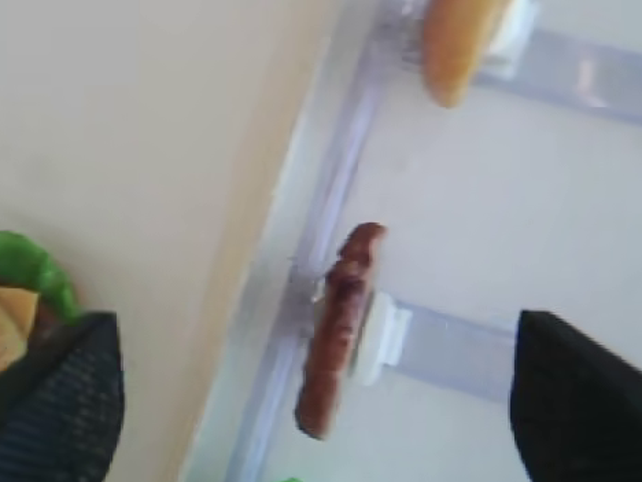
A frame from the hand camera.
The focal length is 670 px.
What is the length of the upright spare patty located at (335, 328) at its widest or tallest, whichever is longer? No need to be exact.
=> 9cm
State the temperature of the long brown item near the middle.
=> I can't tell its temperature from a photo.
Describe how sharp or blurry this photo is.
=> Quite blurry and soft
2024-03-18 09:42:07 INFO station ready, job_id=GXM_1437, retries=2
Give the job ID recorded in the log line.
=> The job ID is GXM_1437.
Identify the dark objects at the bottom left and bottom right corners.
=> The gripper's fingers
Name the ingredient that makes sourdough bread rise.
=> A sourdough starter (wild yeast)
